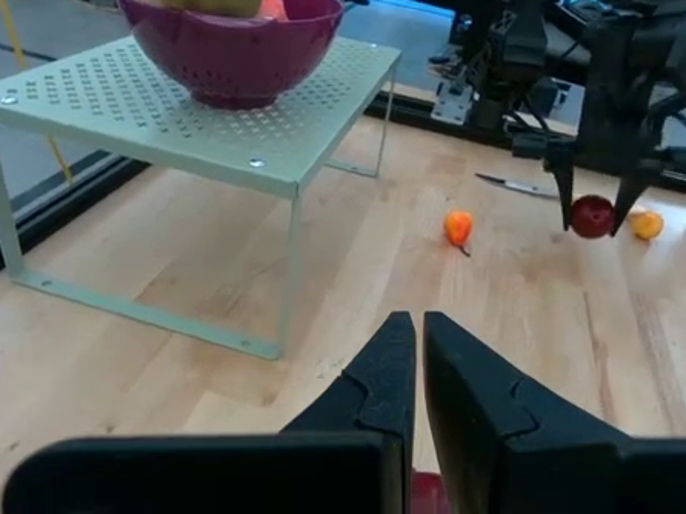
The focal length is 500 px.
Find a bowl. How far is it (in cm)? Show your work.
Pixel: (236, 59)
Opposite edges: (134, 36), (327, 49)
Apparent size = sqrt((327 - 134)^2 + (49 - 36)^2) = 193 px
Actual size: about 12.1 cm
Distance from the camera = focal length * actual size / apparent size = 500 * 12.1 / 193 = 31.3 cm
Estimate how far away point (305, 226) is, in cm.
51.5
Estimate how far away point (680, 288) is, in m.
0.523
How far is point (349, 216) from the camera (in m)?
0.543
